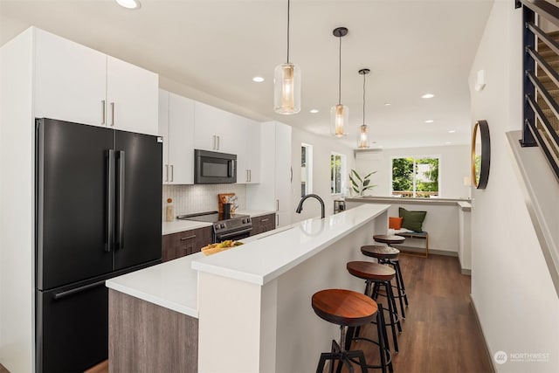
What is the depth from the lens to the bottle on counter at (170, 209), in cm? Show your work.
Opposite edges: (168, 197), (169, 221)
Physical size across the view ≈ 28.3 cm
Apparent size = √((169 - 168)² + (221 - 197)²) = 24 px
Focal length ≈ 300 px
Depth = focal length × physical size / apparent size = 300 × 28.3 / 24 = 353.8 cm
